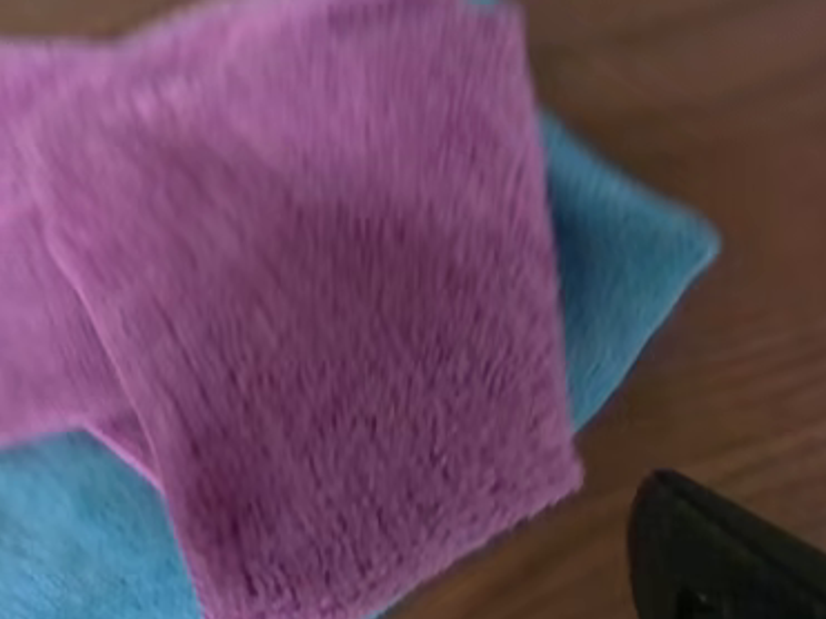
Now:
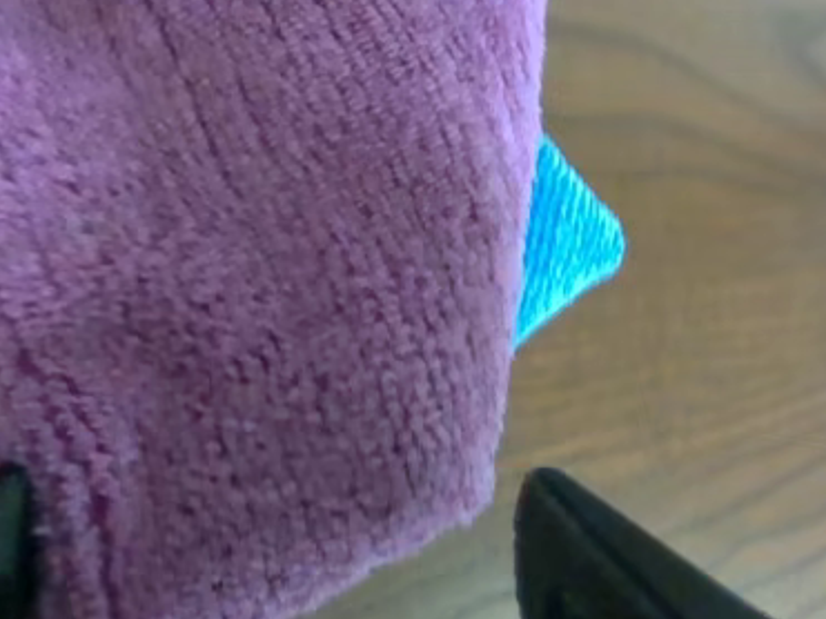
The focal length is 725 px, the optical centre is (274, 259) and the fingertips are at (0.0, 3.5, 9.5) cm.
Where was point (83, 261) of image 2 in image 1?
[220, 379]
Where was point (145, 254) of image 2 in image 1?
[251, 364]
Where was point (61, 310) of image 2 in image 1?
[211, 415]
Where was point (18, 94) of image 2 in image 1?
[171, 285]
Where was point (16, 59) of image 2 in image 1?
[166, 266]
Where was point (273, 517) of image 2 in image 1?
[357, 523]
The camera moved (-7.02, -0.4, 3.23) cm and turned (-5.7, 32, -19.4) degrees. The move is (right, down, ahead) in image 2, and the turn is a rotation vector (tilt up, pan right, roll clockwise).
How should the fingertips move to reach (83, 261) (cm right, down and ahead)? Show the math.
Match in image 1: (220, 379)
Lens distortion: small
Without the rotation = (220, 379) rotated by (5.7, -32, 19.4) degrees = (-283, 215)
Parallax in x = -283 − 83 = -366 px
Pixels from centre = -283 − 274 = -557 px
Depth = (focal length × move right − pixels from centre × move ahead) / parallax = (725 × (-7.02) − (-557) × 3.23) / (-366) = (-5089.5 − (-1799.11)) / (-366) = -3290.39 / (-366) = 9.0 cm
Right of the camera = (x − centre x) × depth / focal length = (83 − 274) × 9.0 / 725 = -2.4 cm
Down from the camera = (y − centre y) × depth / focal length = (261 − 259) × 9.0 / 725 = 0.0 cm
From the fingertips = (right, down, depth) − fingertips = (-2.4, 0.0, 9.0) − (0.0, 3.5, 9.5) = (-2.4, -3.5, -0.5) cm
Is that point where the fingertips would close? no
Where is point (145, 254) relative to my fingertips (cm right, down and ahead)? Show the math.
Match in image 1: (251, 364)
Lens distortion: small
Without the rotation = (251, 364) rotated by (5.7, -32, 19.4) degrees = (-231, 209)
Parallax in x = -231 − 145 = -376 px
Pixels from centre = -231 − 274 = -505 px
Depth = (focal length × move right − pixels from centre × move ahead) / parallax = (725 × (-7.02) − (-505) × 3.23) / (-376) = (-5089.5 − (-1631.15)) / (-376) = -3458.35 / (-376) = 9.2 cm
Right of the camera = (x − centre x) × depth / focal length = (145 − 274) × 9.2 / 725 = -1.6 cm
Down from the camera = (y − centre y) × depth / focal length = (254 − 259) × 9.2 / 725 = -0.1 cm
From the fingertips = (right, down, depth) − fingertips = (-1.6, -0.1, 9.2) − (0.0, 3.5, 9.5) = (-1.6, -3.6, -0.3) cm
Is that point where the fingertips would close? no
